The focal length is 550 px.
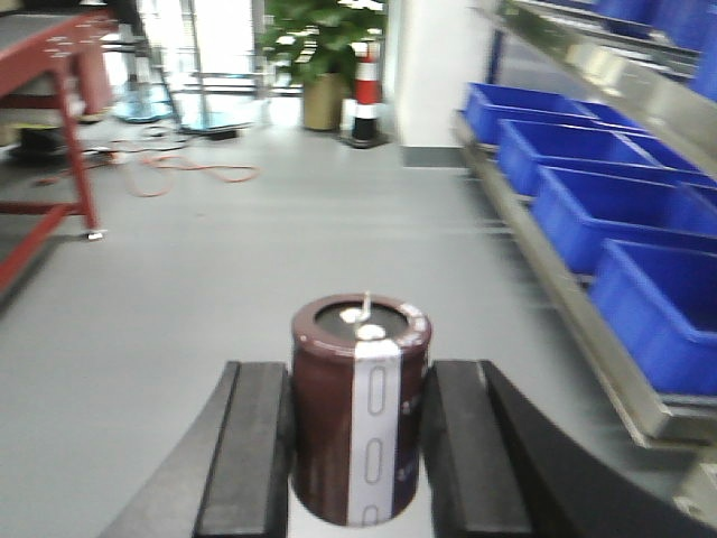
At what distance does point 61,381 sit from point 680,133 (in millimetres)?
1596

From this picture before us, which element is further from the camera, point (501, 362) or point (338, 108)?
point (338, 108)

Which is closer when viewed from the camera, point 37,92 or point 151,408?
point 151,408

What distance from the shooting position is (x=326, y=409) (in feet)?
0.366

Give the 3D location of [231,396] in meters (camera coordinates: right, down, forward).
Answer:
(-0.024, 0.028, 0.108)

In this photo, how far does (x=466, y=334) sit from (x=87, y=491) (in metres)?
1.118

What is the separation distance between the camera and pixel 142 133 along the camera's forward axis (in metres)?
2.934

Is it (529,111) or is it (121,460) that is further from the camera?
(529,111)

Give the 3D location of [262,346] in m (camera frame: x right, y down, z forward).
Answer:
(-0.284, 0.287, 1.670)

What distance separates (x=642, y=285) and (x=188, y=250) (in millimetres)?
1528

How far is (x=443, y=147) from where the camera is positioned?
272.4 centimetres

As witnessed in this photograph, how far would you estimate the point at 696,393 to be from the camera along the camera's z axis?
3.786 feet

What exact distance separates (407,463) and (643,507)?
0.056m

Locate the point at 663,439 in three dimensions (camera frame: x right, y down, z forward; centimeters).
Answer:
(63.7, 39.0, 115.4)

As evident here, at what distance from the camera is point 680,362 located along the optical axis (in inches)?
43.92

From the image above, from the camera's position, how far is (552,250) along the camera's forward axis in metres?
1.604

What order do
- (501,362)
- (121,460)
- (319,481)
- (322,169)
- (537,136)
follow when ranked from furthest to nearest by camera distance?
1. (322,169)
2. (537,136)
3. (501,362)
4. (121,460)
5. (319,481)

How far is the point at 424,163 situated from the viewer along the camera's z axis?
277.0 centimetres

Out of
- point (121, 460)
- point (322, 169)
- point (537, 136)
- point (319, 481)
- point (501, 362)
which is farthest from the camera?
point (322, 169)

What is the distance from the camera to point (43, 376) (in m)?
1.539

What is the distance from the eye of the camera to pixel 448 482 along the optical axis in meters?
0.092

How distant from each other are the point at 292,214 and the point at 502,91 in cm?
103.9

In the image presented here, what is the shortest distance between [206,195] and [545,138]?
141.9cm
